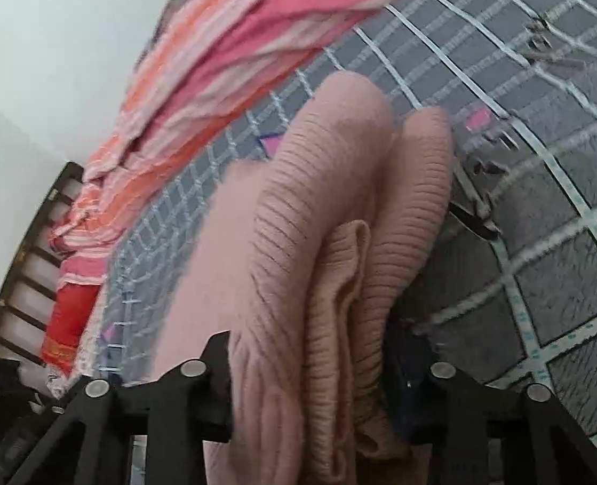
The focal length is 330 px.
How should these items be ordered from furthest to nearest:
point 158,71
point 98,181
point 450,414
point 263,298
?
1. point 98,181
2. point 158,71
3. point 263,298
4. point 450,414

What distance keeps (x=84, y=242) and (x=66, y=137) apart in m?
0.526

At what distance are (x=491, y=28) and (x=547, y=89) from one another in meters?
0.093

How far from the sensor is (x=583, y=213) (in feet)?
0.302

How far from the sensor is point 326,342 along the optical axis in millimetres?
84

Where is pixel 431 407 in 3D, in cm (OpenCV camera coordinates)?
(3.1, 4.1, 6.8)

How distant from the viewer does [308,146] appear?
0.095 m

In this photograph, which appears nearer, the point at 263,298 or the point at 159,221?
the point at 263,298

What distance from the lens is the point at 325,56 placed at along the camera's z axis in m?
0.319

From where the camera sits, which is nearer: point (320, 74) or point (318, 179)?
point (318, 179)

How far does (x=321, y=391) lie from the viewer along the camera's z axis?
80 mm

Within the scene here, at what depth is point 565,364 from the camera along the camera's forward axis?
0.077m

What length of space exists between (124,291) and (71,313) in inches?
19.10

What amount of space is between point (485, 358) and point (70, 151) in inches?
59.88

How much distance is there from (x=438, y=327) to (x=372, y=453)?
62 mm

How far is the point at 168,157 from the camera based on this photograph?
55.6 centimetres

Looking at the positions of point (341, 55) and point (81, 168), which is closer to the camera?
point (341, 55)

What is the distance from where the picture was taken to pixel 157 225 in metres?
0.534

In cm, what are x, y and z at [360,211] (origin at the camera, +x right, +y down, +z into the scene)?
(2.0, -1.0, 10.7)

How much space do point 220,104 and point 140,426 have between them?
0.466m

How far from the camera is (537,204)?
111 mm

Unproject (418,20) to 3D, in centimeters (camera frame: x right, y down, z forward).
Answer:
(10.9, -20.5, 23.9)

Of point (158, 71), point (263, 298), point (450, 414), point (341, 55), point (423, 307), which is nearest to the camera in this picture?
point (450, 414)
